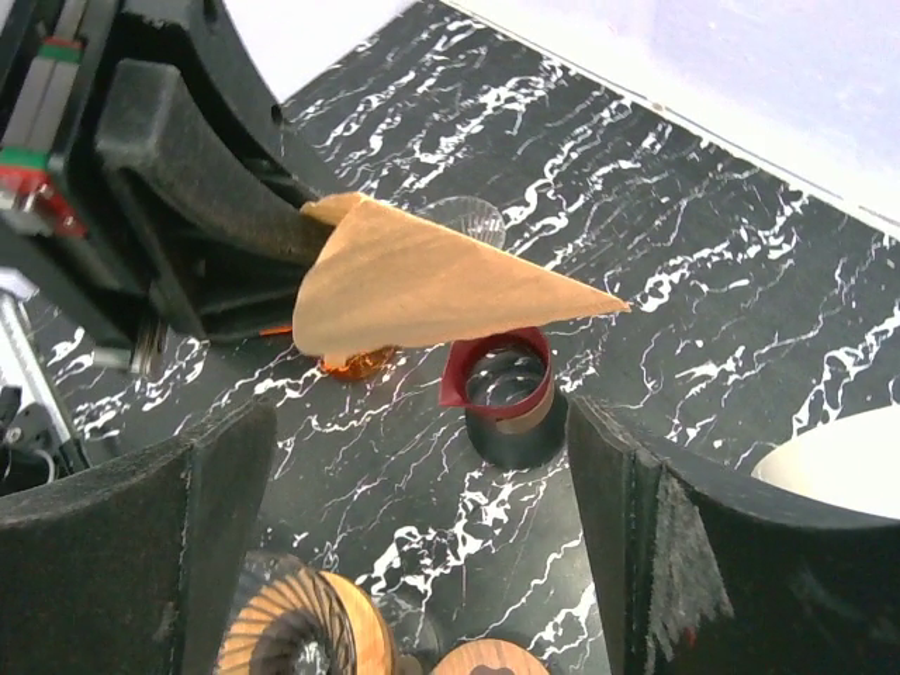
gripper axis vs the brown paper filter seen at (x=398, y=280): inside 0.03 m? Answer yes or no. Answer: Yes
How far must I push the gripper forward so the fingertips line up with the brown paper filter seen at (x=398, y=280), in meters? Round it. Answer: 0.03 m
